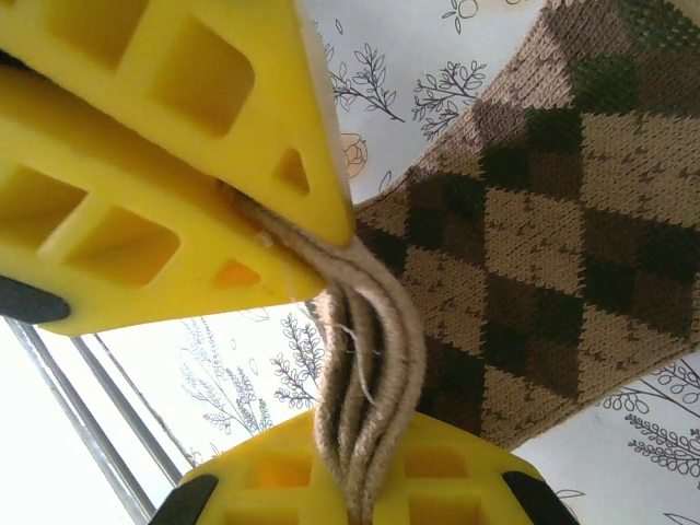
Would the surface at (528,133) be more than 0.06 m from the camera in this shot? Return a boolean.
True
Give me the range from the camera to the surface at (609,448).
0.111 m
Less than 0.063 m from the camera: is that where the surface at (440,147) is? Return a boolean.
False
